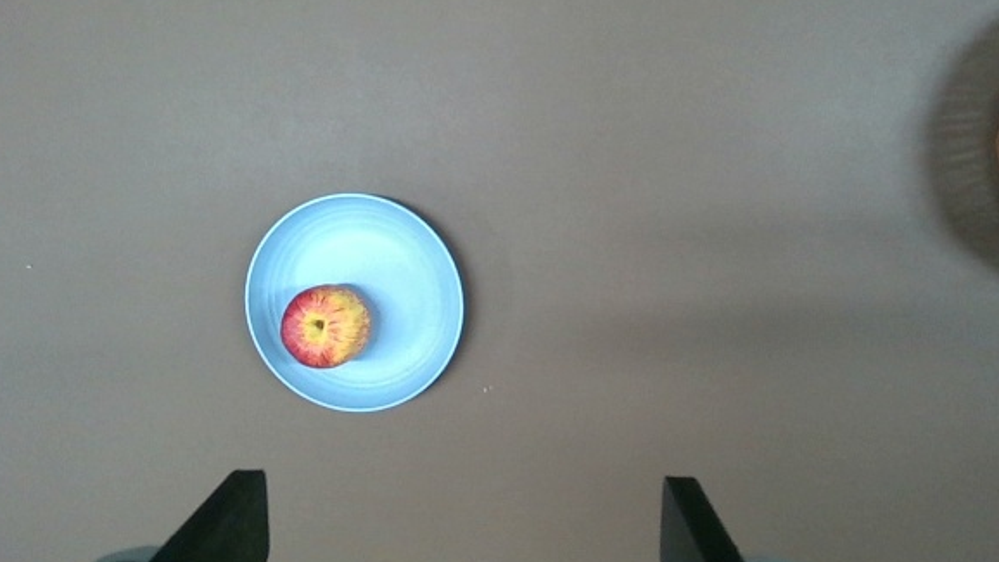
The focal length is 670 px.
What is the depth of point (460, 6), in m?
0.58
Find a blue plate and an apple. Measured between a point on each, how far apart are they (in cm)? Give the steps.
Blue plate: pixel (391, 272), depth ≈ 61.3 cm
Apple: pixel (325, 325), depth ≈ 56.2 cm
Difference in the image plane ≈ 6.4 cm
Depth difference = 61.3 − 56.2 = 5.1 cm
Distance = √(difference in the image plane² + depth difference²) = √(6.4² + 5.1²) = 8.2 cm
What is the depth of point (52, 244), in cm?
63.3
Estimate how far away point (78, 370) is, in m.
0.65
